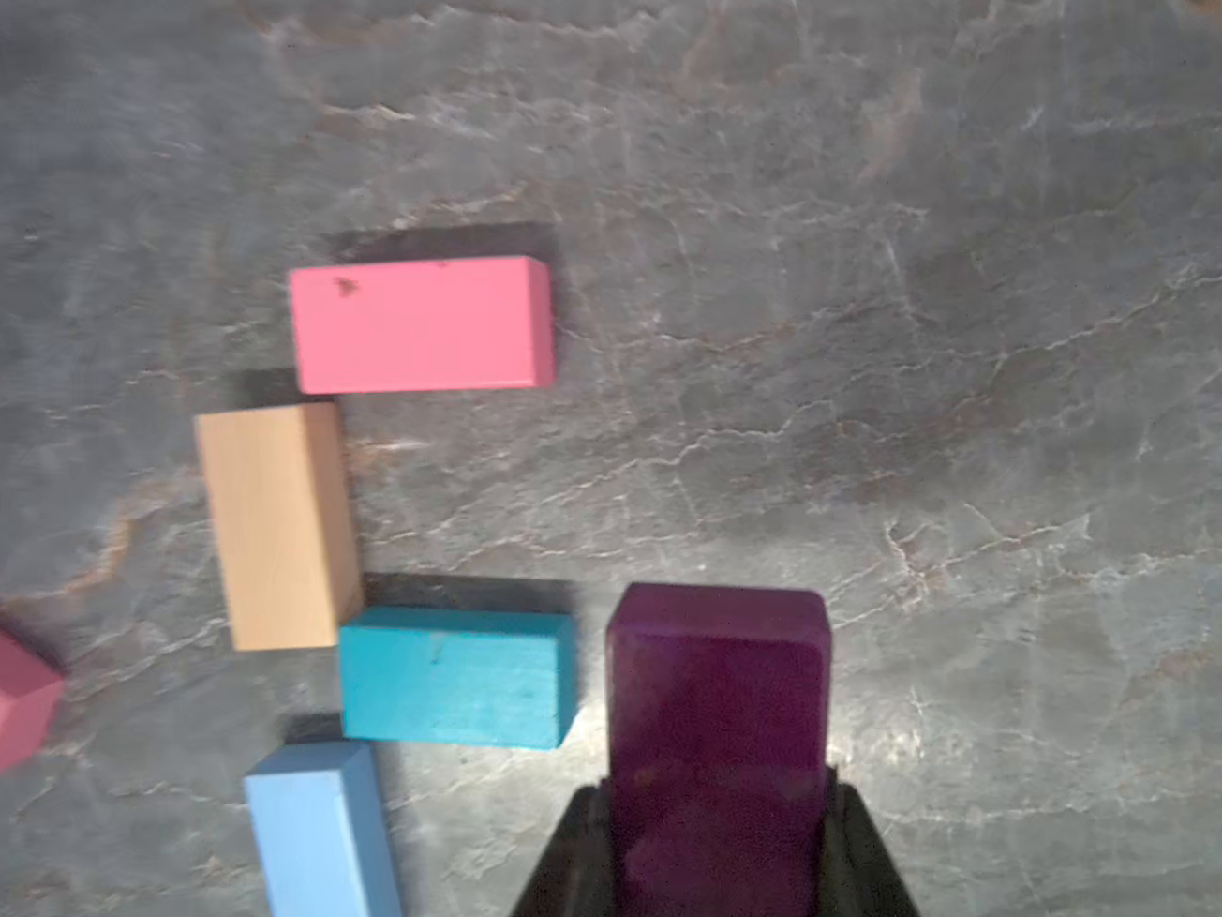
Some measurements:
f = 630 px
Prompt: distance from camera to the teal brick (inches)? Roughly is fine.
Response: 6 inches

